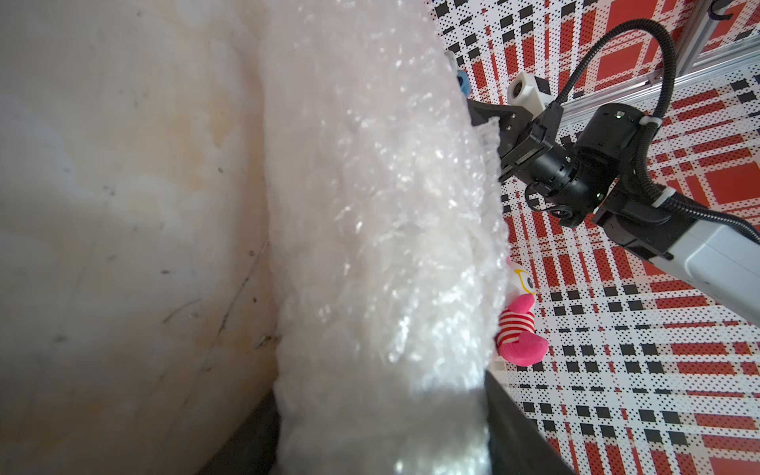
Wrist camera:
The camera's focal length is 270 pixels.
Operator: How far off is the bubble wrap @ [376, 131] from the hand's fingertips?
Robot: 3 in
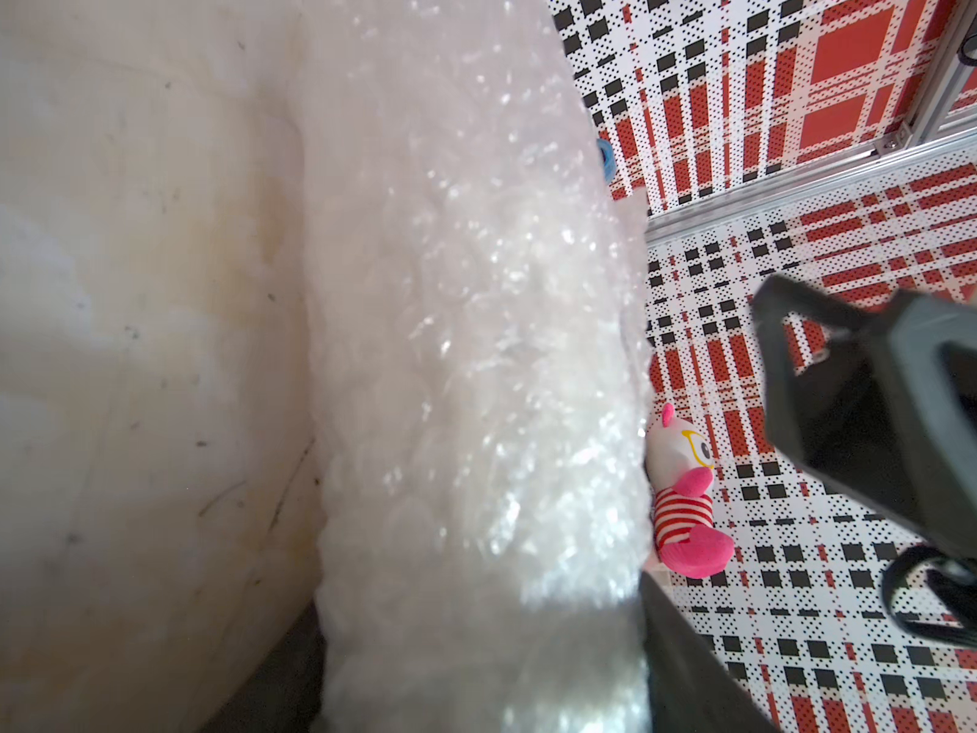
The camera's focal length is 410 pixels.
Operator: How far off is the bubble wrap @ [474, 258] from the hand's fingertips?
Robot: 3 in
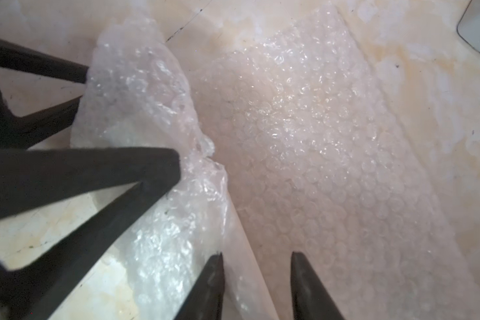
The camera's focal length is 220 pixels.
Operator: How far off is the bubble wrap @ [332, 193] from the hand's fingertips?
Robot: 3 in
